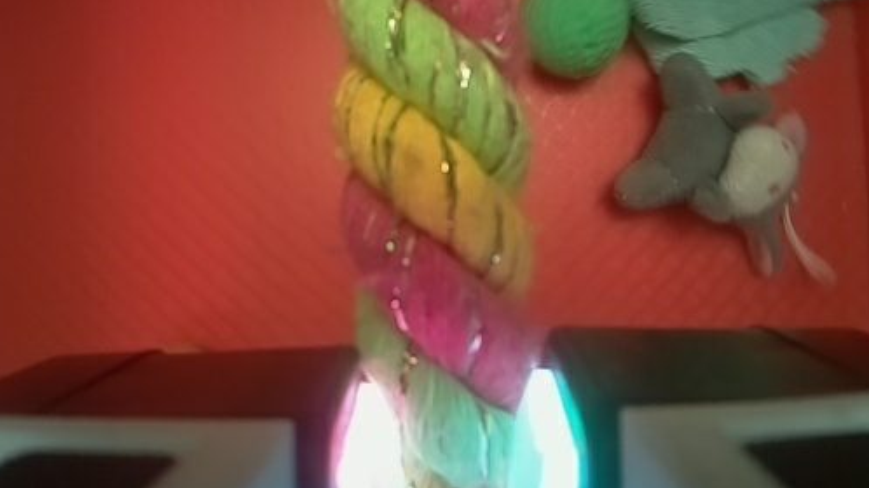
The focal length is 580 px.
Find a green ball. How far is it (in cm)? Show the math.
Position in the image: (574, 7)
Opposite edges: (524, 20), (629, 20)
Span in pixels = 629 − 524 = 105 px
Real span ≈ 3.6 cm
Distance = focal length × real span / span in pixels = 580 × 3.6 / 105 = 19.9 cm
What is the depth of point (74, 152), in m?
0.240
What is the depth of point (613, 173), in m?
0.228
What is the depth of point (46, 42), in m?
0.241
